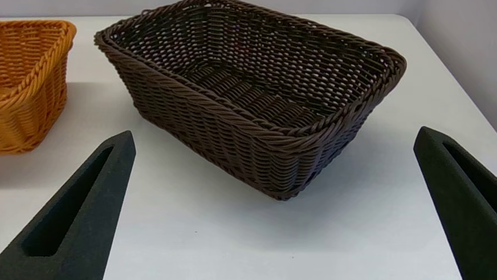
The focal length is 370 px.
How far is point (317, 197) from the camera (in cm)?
40.0
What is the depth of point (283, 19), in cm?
47.5
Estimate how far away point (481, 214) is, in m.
0.089
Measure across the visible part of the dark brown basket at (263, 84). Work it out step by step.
True size ≈ 21.1 cm
Edge pixels: (190, 147), (276, 12)
Apparent size = √((276 − 190)² + (147 − 12)²) = 160 px
